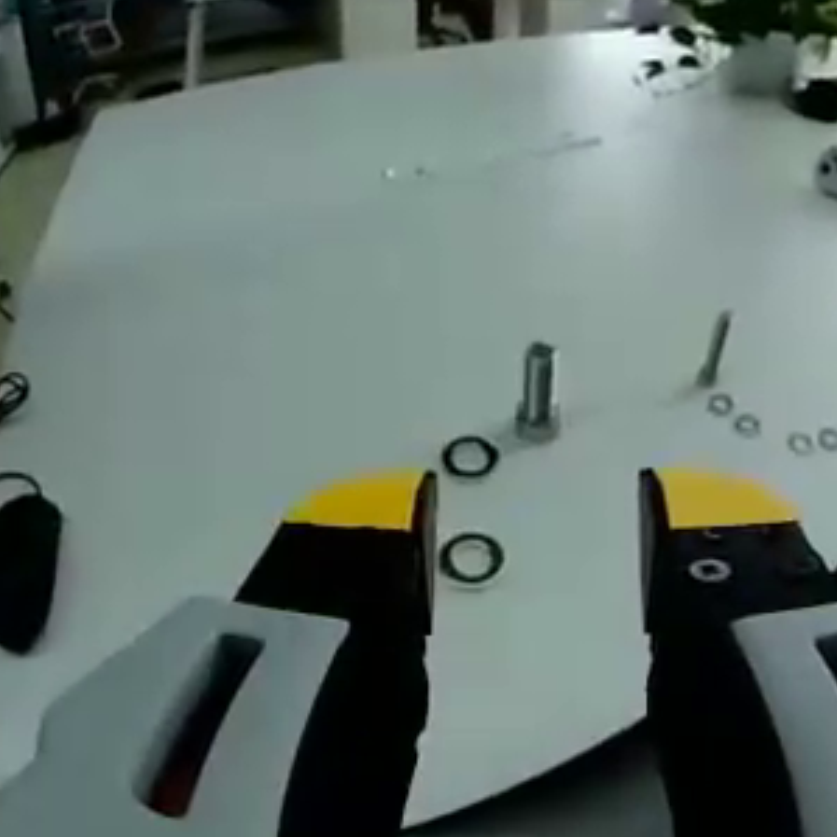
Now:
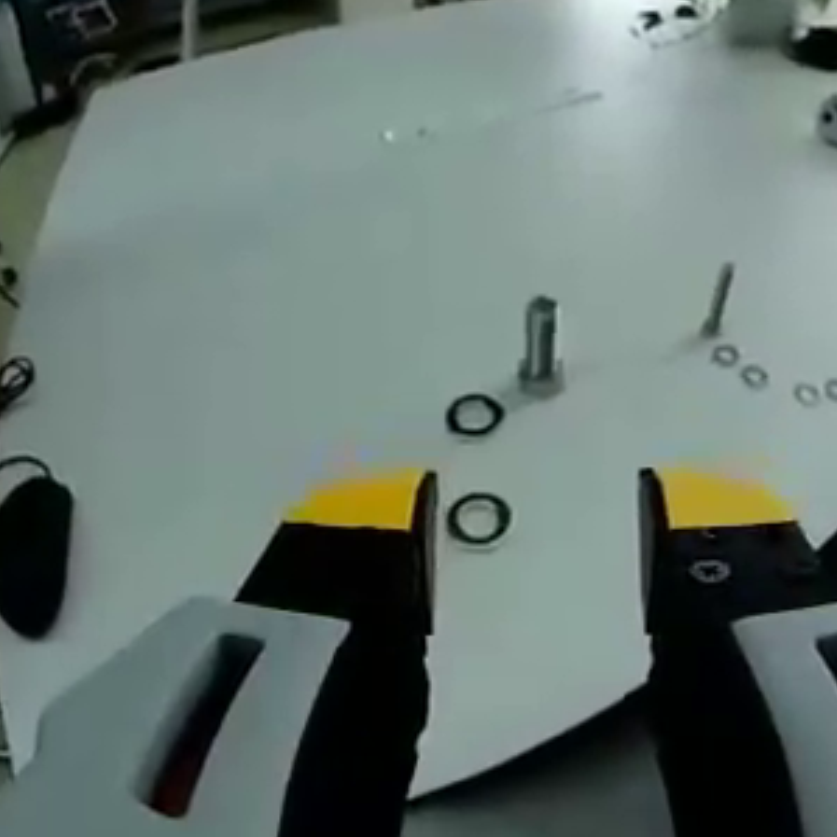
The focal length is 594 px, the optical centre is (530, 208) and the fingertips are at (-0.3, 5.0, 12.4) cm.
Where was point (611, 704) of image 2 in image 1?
[611, 735]
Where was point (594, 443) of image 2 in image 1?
[590, 488]
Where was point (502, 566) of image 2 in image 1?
[495, 604]
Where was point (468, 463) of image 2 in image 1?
[463, 503]
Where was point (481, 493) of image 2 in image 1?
[475, 533]
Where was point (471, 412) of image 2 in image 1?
[467, 454]
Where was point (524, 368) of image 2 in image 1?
[522, 411]
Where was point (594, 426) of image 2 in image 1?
[590, 472]
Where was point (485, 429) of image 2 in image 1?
[481, 471]
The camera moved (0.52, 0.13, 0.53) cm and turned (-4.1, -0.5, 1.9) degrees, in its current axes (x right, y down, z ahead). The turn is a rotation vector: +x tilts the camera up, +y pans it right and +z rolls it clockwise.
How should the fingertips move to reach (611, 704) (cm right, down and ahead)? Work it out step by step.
In image 1: (611, 735)
Lens distortion: too large to triangulate
Estimated depth ≈ 20.2 cm
Right of the camera ≈ 3.7 cm
Down from the camera ≈ 22.9 cm
From the fingertips = (right, down, depth) - fingertips = (3.7, 22.9, 20.2) - (-0.3, 5.0, 12.4) = (4.0, 17.9, 7.8) cm
Between the fingers? no
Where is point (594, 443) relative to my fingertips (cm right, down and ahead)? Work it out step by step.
In image 1: (590, 488)
Lens distortion: too large to triangulate
Estimated depth ≈ 33.7 cm
Right of the camera ≈ 3.9 cm
Down from the camera ≈ 14.1 cm
From the fingertips = (right, down, depth) - fingertips = (3.9, 14.1, 33.7) - (-0.3, 5.0, 12.4) = (4.2, 9.1, 21.3) cm
Between the fingers? no
